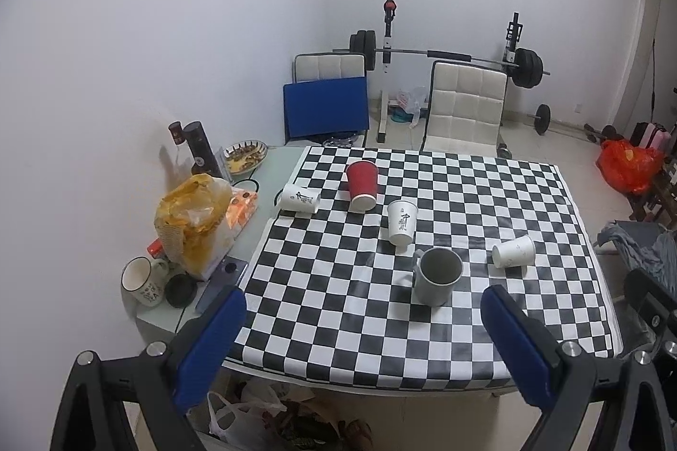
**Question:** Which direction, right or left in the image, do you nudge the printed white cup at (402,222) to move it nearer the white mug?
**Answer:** left

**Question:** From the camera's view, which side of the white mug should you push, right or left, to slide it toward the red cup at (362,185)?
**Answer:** left

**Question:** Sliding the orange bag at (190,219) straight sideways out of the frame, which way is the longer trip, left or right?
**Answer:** right

